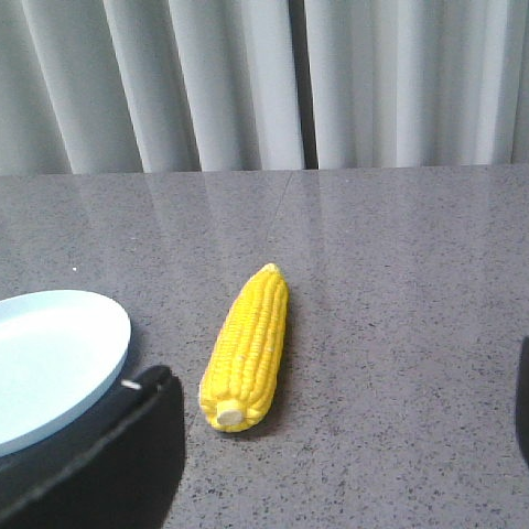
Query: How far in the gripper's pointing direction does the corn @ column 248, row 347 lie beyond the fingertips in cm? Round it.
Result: approximately 24 centimetres
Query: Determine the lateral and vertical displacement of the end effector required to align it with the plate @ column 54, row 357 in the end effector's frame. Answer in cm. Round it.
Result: left: 24 centimetres, then down: 17 centimetres
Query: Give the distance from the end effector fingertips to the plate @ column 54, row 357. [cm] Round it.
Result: approximately 41 centimetres
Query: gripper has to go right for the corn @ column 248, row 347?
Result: no
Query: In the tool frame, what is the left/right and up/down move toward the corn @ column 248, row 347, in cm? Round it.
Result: left: 7 centimetres, then down: 13 centimetres
